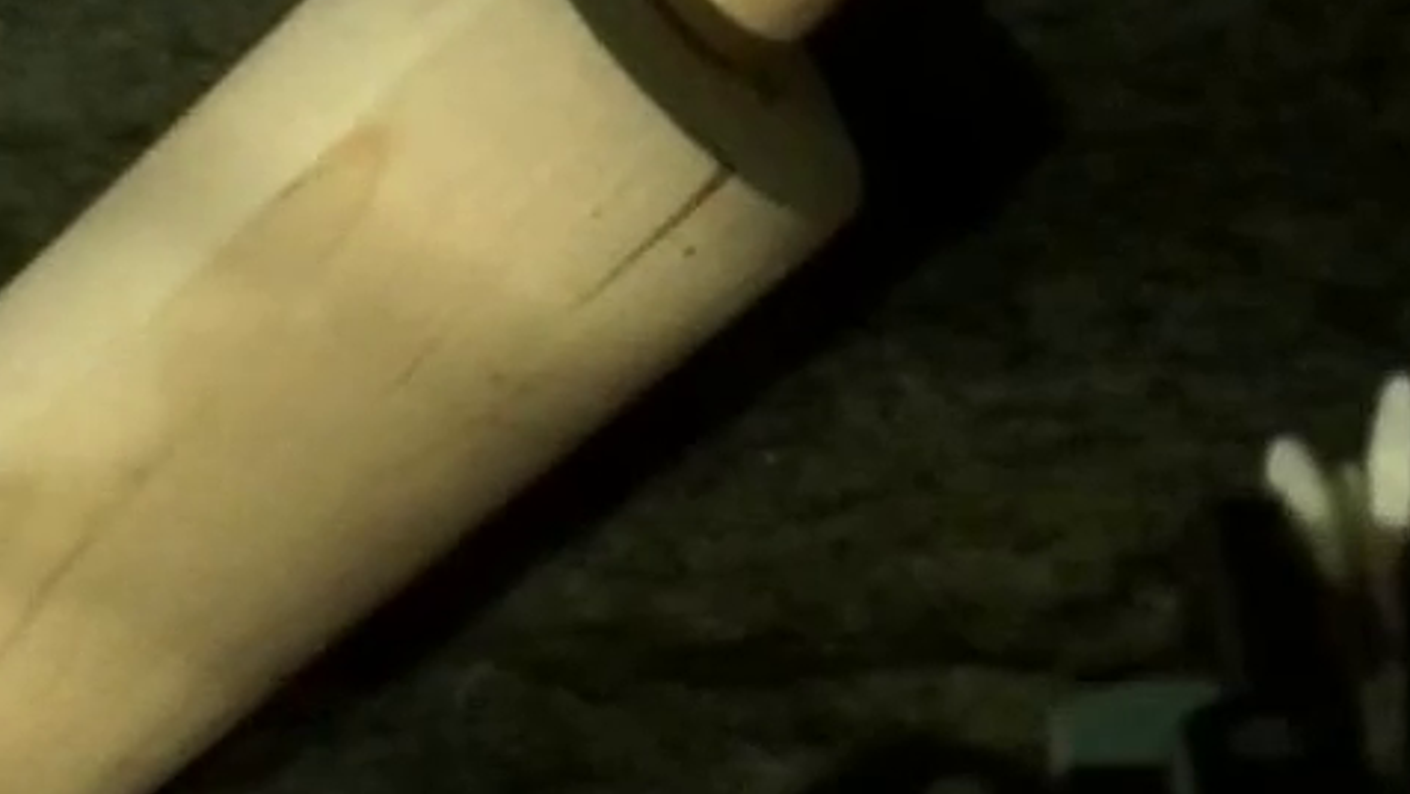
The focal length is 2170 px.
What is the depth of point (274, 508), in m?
0.26
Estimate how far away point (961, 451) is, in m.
0.33
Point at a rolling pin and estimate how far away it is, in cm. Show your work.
Pixel: (505, 173)
Edge pixels: (108, 193), (419, 570)
Apparent span = √((419 − 108)² + (570 − 193)²) = 489 px
Real span ≈ 5.9 cm
Depth = focal length × real span / apparent span = 2170 × 5.9 / 489 = 26.2 cm
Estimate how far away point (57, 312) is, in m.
0.26
